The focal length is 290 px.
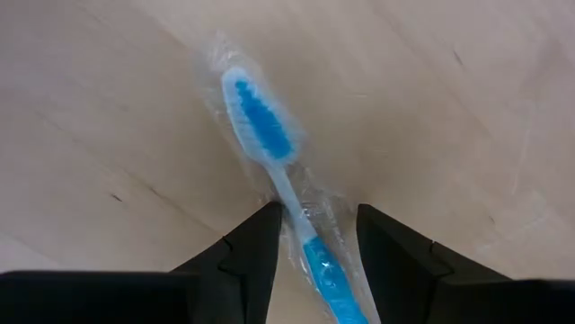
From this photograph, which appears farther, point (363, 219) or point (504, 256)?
point (504, 256)

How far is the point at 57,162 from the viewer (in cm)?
9.7

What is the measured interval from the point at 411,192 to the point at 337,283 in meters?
0.046

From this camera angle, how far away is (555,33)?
0.095 m

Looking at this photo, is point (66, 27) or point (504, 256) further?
point (504, 256)

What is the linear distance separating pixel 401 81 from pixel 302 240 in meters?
0.067

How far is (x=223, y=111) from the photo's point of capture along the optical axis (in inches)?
3.81

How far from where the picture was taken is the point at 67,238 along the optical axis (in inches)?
4.22

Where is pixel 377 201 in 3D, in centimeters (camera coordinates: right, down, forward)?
(3.3, 1.4, 11.0)

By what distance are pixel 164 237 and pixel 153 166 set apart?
28 mm

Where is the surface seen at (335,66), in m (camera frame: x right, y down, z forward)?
(0.015, -0.032, 0.094)

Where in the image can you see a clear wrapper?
(269, 143)

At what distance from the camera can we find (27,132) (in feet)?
0.309

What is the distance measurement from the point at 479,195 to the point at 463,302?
0.252 ft

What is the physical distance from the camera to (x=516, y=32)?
94 millimetres

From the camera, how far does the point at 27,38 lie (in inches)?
3.40

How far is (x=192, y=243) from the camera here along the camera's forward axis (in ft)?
0.365
